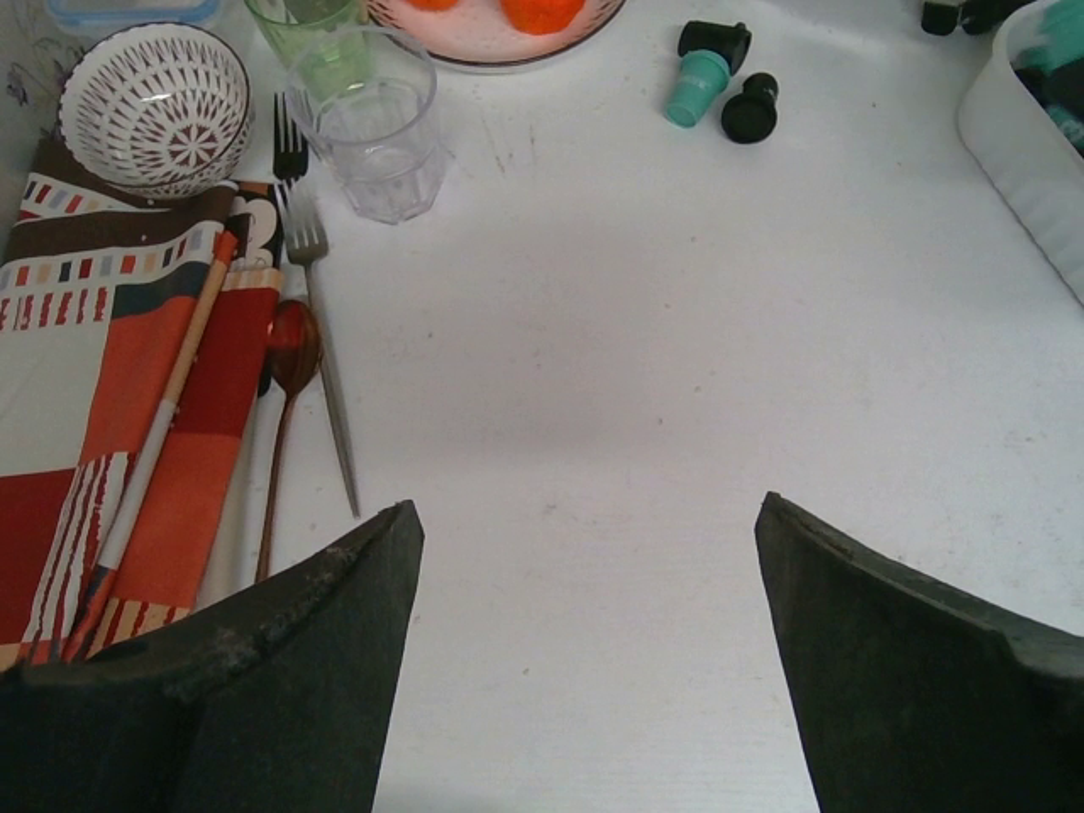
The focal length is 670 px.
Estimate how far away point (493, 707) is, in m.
0.352
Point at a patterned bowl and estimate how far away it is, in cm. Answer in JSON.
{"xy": [156, 102], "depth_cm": 42.9}
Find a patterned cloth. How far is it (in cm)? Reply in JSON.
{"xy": [104, 271], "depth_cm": 41.0}
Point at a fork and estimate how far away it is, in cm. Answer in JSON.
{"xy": [307, 237], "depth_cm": 42.8}
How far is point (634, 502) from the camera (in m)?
0.384
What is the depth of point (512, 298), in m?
0.421
